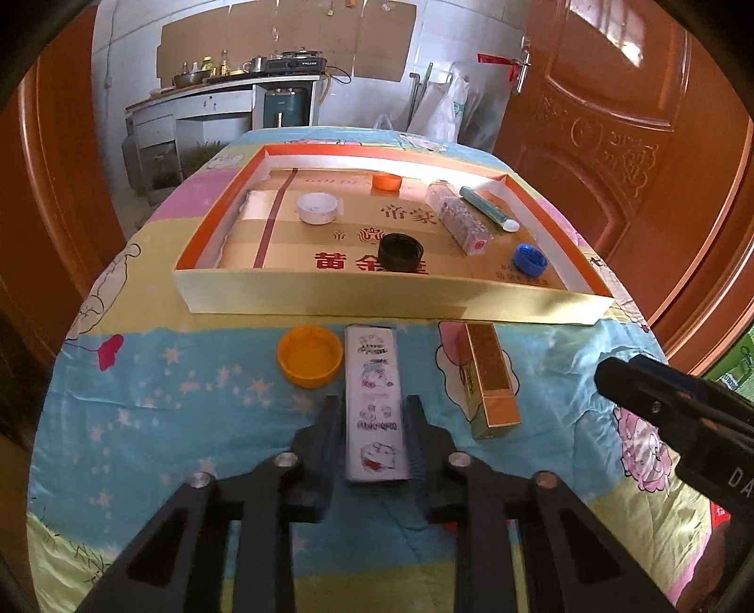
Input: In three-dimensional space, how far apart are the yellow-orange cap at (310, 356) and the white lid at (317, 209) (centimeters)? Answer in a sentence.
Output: Going straight from the yellow-orange cap at (310, 356) to the white lid at (317, 209) covers 12.2 cm.
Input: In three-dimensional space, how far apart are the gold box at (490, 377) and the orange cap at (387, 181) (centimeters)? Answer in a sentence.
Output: Going straight from the gold box at (490, 377) to the orange cap at (387, 181) covers 21.6 cm.
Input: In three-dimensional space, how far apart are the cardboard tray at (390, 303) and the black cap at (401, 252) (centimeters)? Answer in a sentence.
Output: Going straight from the cardboard tray at (390, 303) to the black cap at (401, 252) covers 5.2 cm.
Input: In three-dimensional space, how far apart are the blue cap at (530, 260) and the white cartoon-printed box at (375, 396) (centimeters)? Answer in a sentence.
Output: Going straight from the blue cap at (530, 260) to the white cartoon-printed box at (375, 396) covers 18.5 cm.
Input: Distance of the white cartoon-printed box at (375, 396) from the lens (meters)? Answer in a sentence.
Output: The estimated depth of the white cartoon-printed box at (375, 396) from the camera is 0.123 m.
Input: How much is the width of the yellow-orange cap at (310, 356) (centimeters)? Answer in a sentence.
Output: A grasp on the yellow-orange cap at (310, 356) requires a jaw opening of about 3.1 cm.
